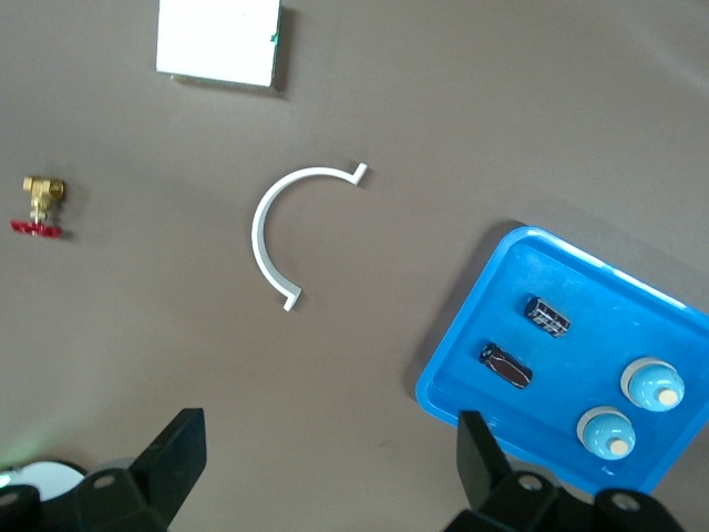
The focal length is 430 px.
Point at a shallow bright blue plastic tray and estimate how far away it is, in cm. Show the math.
Position in the image: (624, 320)
Endpoints: (531, 461), (629, 275)
Span in the image = sqrt((629 - 531)^2 + (461 - 275)^2) = 210 px
Physical span ≈ 25.9 cm
Distance from the camera = focal length * physical span / span in the image = 430 * 25.9 / 210 = 53.0 cm
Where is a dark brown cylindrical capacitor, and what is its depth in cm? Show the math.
Position in the image: (493, 357)
Endpoints: (483, 349), (529, 383)
Span in the image = sqrt((529 - 483)^2 + (383 - 349)^2) = 57 px
Physical span ≈ 6.8 cm
Distance from the camera = focal length * physical span / span in the image = 430 * 6.8 / 57 = 51.3 cm
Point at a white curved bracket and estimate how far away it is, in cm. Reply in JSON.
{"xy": [291, 290], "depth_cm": 53.3}
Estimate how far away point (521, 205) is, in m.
0.511
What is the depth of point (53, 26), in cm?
50.6
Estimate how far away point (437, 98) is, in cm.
49.3
